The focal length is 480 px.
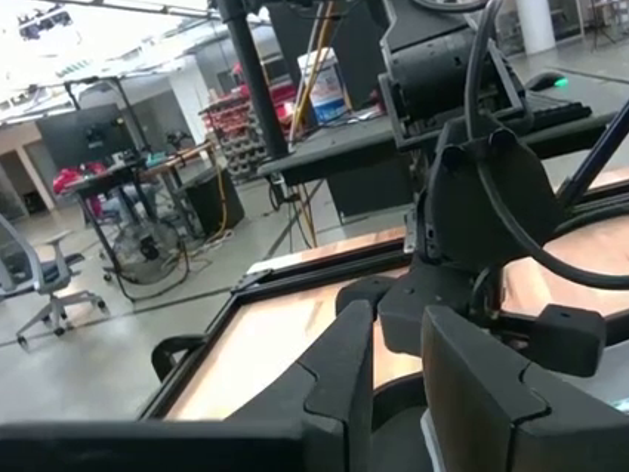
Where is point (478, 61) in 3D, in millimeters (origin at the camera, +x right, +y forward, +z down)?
(94, 266, -100)

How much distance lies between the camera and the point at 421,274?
0.30 meters

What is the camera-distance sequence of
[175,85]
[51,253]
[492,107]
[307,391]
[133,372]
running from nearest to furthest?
1. [307,391]
2. [492,107]
3. [133,372]
4. [51,253]
5. [175,85]

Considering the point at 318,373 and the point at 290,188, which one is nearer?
the point at 318,373

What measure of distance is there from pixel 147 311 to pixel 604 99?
3.28 meters

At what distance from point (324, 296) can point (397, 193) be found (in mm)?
2733

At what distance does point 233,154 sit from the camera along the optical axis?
507.7cm

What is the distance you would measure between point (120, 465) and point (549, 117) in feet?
3.35

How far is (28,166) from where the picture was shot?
541.1cm

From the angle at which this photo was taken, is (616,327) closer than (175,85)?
Yes

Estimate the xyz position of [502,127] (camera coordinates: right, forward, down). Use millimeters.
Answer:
(96, 236, -55)

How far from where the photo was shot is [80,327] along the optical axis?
3702 mm

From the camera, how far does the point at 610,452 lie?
0.04m

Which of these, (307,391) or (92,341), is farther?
(92,341)

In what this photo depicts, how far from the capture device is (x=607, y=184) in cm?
68.3

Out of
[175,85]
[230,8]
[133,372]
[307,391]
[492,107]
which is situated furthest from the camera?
[175,85]

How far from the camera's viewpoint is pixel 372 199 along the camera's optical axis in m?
3.43

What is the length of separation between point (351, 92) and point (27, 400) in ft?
8.76

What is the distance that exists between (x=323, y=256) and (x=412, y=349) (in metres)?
0.55

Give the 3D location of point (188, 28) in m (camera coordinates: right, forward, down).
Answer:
(-1.347, 5.286, -2.237)

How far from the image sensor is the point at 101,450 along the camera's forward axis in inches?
1.44

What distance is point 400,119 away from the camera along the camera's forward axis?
12.01 inches

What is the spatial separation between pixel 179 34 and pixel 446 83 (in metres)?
5.63
